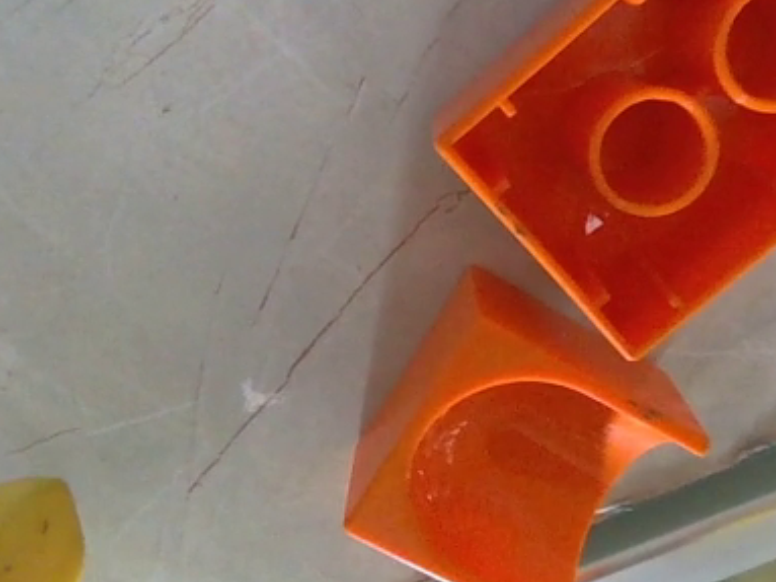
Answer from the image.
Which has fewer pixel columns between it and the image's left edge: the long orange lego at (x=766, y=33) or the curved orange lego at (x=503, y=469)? The curved orange lego
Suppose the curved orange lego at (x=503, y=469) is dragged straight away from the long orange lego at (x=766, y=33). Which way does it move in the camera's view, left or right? Left
